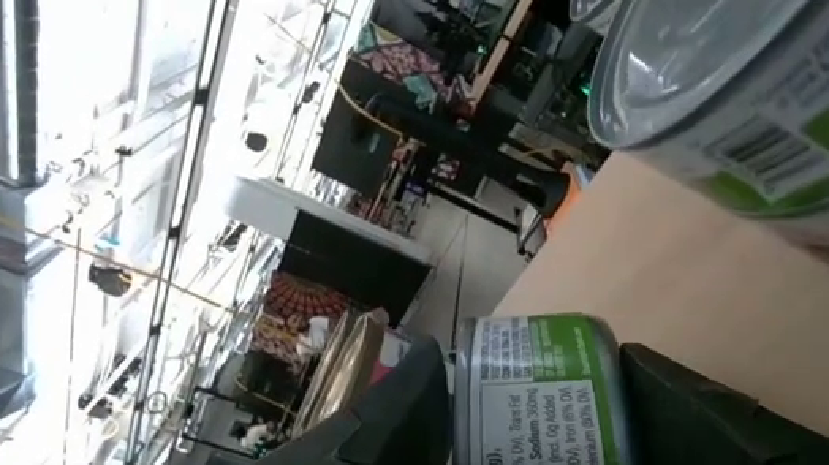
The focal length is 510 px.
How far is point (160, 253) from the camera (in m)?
4.334
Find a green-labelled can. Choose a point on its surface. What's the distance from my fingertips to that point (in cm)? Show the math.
Where the fingertips would meet: at (534, 361), depth ≈ 10.9 cm
Green-labelled can: at (537, 440), depth ≈ 8.3 cm
Ahead = object depth − fingertip depth = 8.3 − 10.9 = -2.6 cm
Right of the fingertips ≈ -0.2 cm
Down from the fingertips ≈ 0.9 cm
Total distance = √(ahead² + right² + down²) = √((-2.6)² + (-0.2)² + 0.9²) = 2.8 cm
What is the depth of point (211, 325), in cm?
450.0
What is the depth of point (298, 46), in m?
4.092
